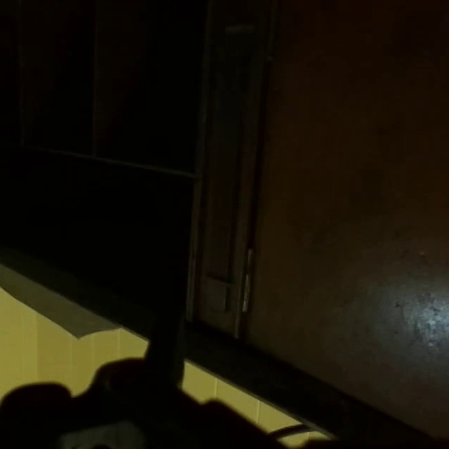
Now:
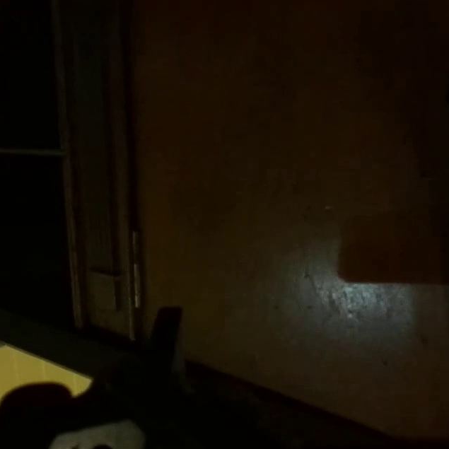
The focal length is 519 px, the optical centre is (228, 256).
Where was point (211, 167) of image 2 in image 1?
[326, 207]
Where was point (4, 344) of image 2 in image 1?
[120, 327]
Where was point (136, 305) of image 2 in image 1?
[243, 309]
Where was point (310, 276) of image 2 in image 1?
[400, 306]
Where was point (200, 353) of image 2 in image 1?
[293, 357]
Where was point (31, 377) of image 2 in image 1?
[105, 358]
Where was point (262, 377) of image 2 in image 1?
[347, 384]
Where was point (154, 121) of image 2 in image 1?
[280, 162]
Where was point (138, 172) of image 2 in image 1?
[260, 201]
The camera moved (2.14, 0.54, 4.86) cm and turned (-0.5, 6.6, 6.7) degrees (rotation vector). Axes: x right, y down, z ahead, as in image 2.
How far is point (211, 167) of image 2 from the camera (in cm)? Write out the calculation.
Same point in image 1: (326, 207)
Lens distortion: small
With the camera's turn undone = (326, 207) rotated by (0.5, -6.6, -6.7) degrees = (259, 196)
Disparity in x = 259 - 211 = 48 px
Pixels from centre = 259 - 228 = 31 px
Depth = (focal length * move right - pixels from centre * move ahead) / disparity = (519 * 2.14 - 31 * 4.86) / 48 = (1110.66 - 150.66) / 48 = 960 / 48 = 20.0 cm
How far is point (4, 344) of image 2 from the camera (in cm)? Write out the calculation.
Same point in image 1: (120, 327)
Lens distortion: small
With the camera's turn undone = (120, 327) rotated by (0.5, -6.6, -6.7) degrees = (65, 341)
Disparity in x = 65 - 4 = 61 px
Pixels from centre = 65 - 228 = -163 px
Depth = (focal length * move right - pixels from centre * move ahead) / disparity = (519 * 2.14 - (-163) * 4.86) / 61 = (1110.66 - (-792.18)) / 61 = 1902.84 / 61 = 31.2 cm
